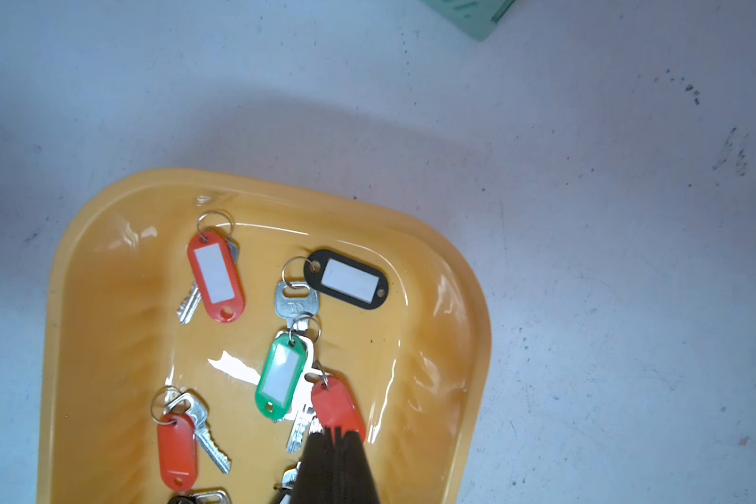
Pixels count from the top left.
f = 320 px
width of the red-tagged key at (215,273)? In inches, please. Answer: 0.9 inches
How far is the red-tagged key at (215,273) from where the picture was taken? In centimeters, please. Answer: 17.4 centimeters
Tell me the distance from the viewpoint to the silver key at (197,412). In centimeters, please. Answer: 18.8 centimeters
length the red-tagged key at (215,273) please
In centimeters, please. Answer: 4.9 centimeters
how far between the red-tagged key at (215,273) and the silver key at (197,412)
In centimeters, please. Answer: 8.1 centimeters
